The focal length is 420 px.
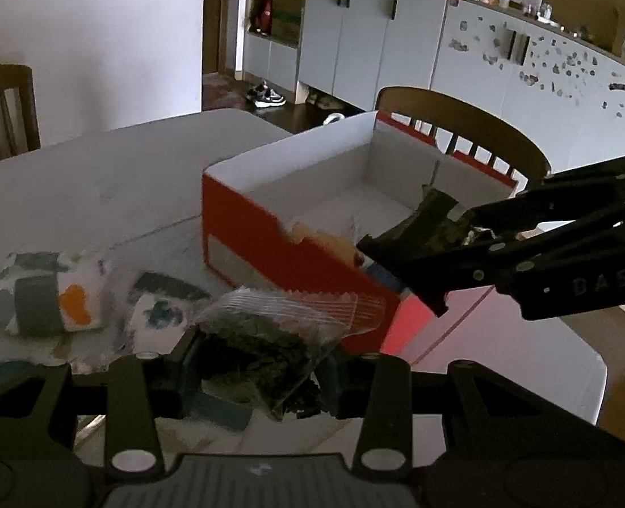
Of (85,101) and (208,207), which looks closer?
(208,207)

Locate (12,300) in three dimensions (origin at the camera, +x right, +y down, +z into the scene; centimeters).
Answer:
(-25.5, 4.4, 29.5)

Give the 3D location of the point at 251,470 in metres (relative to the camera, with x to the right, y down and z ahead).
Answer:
(-0.009, 0.033, 0.058)

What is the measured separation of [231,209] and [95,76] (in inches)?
42.55

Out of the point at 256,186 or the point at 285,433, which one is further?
the point at 256,186

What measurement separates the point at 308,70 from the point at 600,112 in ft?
5.984

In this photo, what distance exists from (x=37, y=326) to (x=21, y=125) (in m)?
0.995

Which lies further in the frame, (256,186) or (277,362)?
(256,186)

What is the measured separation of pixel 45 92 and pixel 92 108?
0.173 metres

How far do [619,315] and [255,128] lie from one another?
1846mm

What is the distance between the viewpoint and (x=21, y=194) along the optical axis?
470 mm

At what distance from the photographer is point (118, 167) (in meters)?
0.553

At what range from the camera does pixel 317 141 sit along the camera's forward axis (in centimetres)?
47.4

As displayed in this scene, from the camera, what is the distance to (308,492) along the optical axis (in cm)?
5.4

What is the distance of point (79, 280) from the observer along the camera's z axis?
322 mm

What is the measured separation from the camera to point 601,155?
1.539 metres

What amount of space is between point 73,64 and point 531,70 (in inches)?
73.66

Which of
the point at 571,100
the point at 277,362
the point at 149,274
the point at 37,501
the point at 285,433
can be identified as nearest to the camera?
the point at 37,501

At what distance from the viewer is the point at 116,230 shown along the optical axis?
452mm

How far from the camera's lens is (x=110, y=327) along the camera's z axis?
345mm

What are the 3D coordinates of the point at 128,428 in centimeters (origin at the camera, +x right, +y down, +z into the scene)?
(-3.2, 3.2, 6.6)

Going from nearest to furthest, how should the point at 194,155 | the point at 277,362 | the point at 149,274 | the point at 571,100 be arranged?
the point at 277,362 → the point at 149,274 → the point at 194,155 → the point at 571,100

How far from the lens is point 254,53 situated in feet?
9.494
